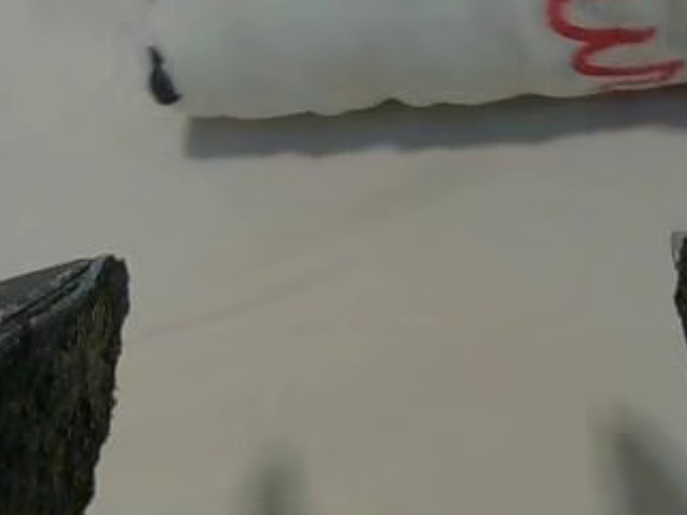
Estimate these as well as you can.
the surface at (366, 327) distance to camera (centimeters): 21.1
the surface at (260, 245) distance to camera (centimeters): 23.1
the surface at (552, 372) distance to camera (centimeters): 19.3
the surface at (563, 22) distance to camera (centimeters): 19.6
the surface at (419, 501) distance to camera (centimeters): 19.0
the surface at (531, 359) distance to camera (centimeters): 19.6
